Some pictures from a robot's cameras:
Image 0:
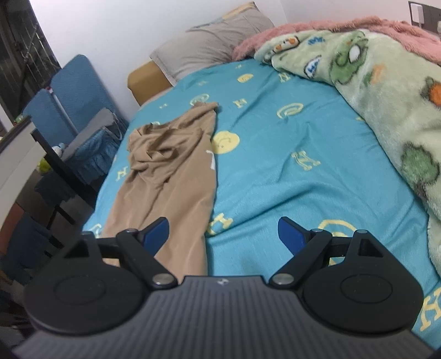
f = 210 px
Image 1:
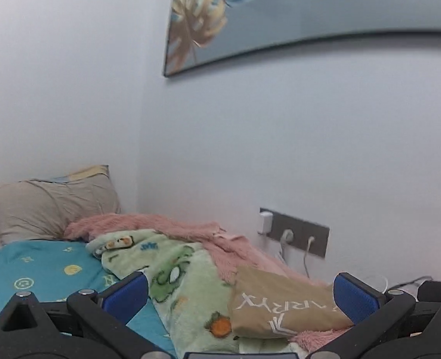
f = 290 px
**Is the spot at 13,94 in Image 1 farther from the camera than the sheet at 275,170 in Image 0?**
yes

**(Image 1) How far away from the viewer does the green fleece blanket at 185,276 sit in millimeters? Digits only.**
656

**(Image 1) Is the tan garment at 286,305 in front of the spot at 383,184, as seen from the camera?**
yes

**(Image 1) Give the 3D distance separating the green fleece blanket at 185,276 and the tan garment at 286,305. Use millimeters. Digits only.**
280

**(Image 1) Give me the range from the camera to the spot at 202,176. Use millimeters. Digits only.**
1130

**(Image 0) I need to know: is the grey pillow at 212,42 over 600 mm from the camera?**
yes

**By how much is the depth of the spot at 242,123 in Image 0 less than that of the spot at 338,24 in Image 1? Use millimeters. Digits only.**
152

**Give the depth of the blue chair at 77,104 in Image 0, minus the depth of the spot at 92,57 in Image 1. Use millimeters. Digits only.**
-226

